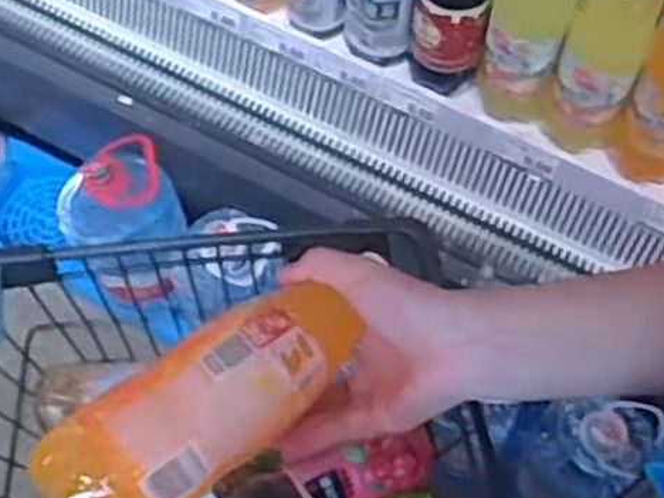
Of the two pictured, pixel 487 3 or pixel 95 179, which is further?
pixel 95 179

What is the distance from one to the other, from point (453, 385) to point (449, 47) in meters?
0.702

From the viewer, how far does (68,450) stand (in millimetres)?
471

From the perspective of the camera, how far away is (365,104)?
1.238 metres

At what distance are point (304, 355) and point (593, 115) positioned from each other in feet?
2.238

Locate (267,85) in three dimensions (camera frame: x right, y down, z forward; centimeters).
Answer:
(-8.3, -21.1, 128.4)

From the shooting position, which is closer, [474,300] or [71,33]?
[474,300]

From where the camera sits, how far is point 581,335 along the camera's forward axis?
468 millimetres

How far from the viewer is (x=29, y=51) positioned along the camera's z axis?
1.292 meters

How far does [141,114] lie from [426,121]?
1.174 ft

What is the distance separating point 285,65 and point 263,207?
0.600 feet

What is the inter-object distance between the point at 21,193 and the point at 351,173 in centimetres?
61.3

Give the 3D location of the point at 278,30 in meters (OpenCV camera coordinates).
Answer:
(-0.066, -0.273, 1.241)

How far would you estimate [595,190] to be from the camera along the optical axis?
1.134m

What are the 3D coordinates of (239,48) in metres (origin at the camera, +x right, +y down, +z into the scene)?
(-0.119, -0.257, 1.281)

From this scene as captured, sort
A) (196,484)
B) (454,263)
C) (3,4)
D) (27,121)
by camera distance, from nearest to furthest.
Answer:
1. (196,484)
2. (454,263)
3. (3,4)
4. (27,121)

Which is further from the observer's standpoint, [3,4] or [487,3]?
[3,4]

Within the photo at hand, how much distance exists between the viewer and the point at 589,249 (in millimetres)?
1170

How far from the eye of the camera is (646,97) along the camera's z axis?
1.007 metres

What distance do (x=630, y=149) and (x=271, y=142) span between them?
1.408 ft

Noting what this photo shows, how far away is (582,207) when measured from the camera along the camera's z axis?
1151 millimetres

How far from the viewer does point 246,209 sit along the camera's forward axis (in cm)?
126.4

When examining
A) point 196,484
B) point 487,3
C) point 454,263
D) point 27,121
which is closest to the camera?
point 196,484
